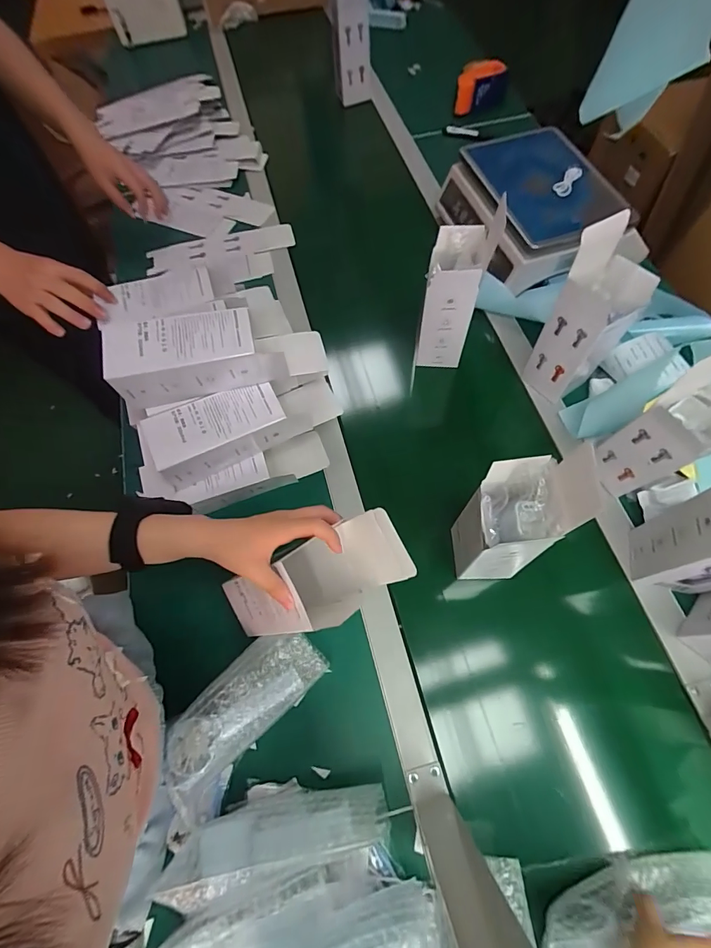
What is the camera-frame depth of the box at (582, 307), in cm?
55.7
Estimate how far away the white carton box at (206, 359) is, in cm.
48.5
